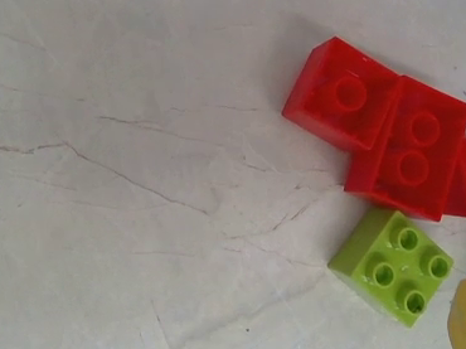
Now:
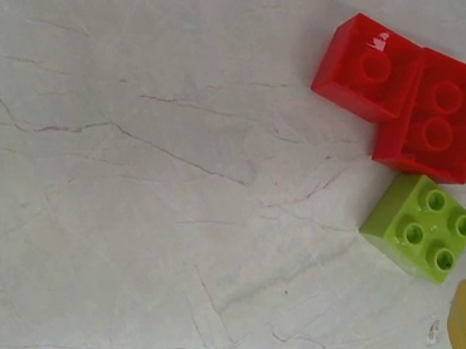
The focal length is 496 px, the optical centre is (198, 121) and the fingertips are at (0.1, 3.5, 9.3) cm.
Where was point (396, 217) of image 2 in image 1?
[366, 255]
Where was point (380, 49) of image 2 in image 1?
[356, 75]
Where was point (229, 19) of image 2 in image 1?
[198, 37]
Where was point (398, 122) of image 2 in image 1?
[372, 154]
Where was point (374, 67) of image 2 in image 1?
[348, 94]
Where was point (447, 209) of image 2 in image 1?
[420, 249]
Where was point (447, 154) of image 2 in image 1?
[422, 189]
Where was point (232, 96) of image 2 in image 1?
[197, 119]
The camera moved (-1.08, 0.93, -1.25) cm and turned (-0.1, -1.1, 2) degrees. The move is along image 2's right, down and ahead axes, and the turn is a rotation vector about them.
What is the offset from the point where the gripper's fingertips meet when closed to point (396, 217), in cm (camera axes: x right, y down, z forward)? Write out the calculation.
Match in image 1: (366, 255)
Lens distortion: small
Corrected for the turn = (366, 255) rotated by (0.1, 1.1, -2) degrees = (381, 249)
Parallax in y = 249 - 217 = 32 px
Pixels from centre = 249 - 121 = 128 px
Depth = (focal length · move down - pixels from centre · move ahead) / parallax = (496 · 0.93 - 128 · (-1.25)) / 32 = (461.28 - (-160)) / 32 = 621.28 / 32 = 19.4 cm
Right of the camera = (x - centre x) · depth / focal length = (396 - 198) · 19.4 / 496 = 7.7 cm
Down from the camera = (y - centre y) · depth / focal length = (217 - 121) · 19.4 / 496 = 3.8 cm
From the fingertips = (right, down, depth) - fingertips = (7.7, 3.8, 19.4) - (0.1, 3.5, 9.3) = (7.6, 0.3, 10.1) cm
Would closing now pinch that exact spot? no
